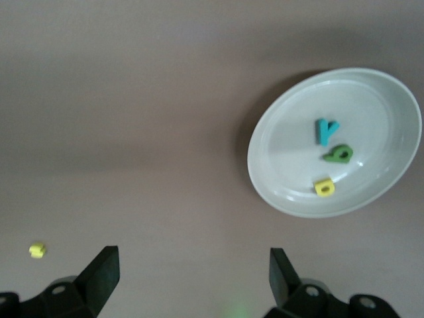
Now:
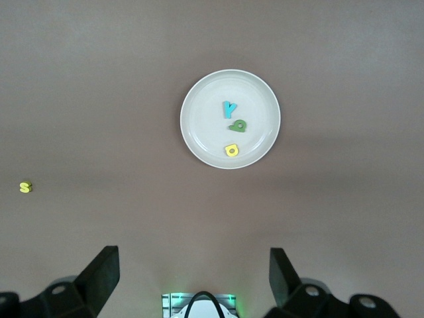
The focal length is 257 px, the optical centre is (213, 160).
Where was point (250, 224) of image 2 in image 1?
[340, 267]
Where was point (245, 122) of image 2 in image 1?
[351, 150]
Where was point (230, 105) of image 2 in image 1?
[330, 124]
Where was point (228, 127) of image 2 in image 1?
[322, 156]
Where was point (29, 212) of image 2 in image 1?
[51, 274]
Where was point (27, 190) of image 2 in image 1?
[40, 255]
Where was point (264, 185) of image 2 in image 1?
[366, 225]
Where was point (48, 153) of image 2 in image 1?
[55, 211]
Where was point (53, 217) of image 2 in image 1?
hidden
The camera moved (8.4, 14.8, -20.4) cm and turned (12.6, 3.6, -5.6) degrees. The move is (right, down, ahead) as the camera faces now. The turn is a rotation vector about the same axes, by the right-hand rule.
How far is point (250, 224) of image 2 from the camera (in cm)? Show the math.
Match in image 1: (340, 267)
Lens distortion: small
With the camera's turn undone = (340, 267) rotated by (-12.6, -3.6, 5.6) degrees = (321, 350)
Shift in y = 350 - 224 = 126 px
Pixels from centre = 350 - 160 = 190 px
Depth = (focal length · move down - pixels from centre · move ahead) / shift = (257 · 14.8 - 190 · (-20.4)) / 126 = (3803.6 - (-3876)) / 126 = 7679.6 / 126 = 60.9 cm
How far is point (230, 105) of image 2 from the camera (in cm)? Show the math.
Match in image 1: (330, 124)
Lens distortion: small
With the camera's turn undone = (330, 124) rotated by (-12.6, -3.6, 5.6) degrees = (311, 191)
Shift in y = 191 - 105 = 86 px
Pixels from centre = 191 - 160 = 31 px
Depth = (focal length · move down - pixels from centre · move ahead) / shift = (257 · 14.8 - 31 · (-20.4)) / 86 = (3803.6 - (-632.4)) / 86 = 4436 / 86 = 51.6 cm
